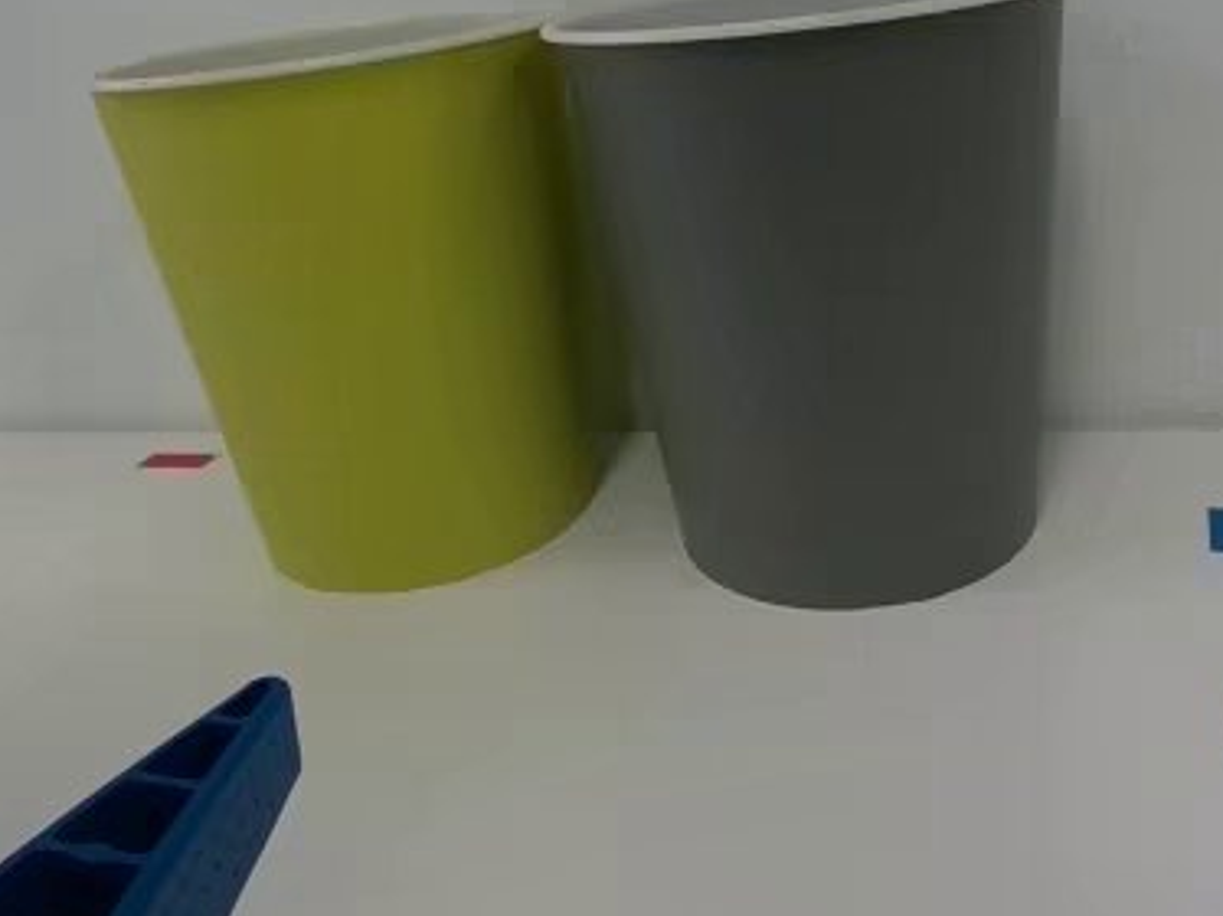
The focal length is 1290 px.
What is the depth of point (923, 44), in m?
0.42
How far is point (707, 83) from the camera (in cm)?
42.2
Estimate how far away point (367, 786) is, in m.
0.43
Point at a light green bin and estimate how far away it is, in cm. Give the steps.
Pixel: (367, 312)
Edge pixels: (189, 346), (581, 258)
Size in pixels = √((581 − 189)² + (346 − 258)²) = 402 px
True size ≈ 16.8 cm
Depth = focal length × true size ÷ size in pixels = 1290 × 16.8 ÷ 402 = 53.9 cm
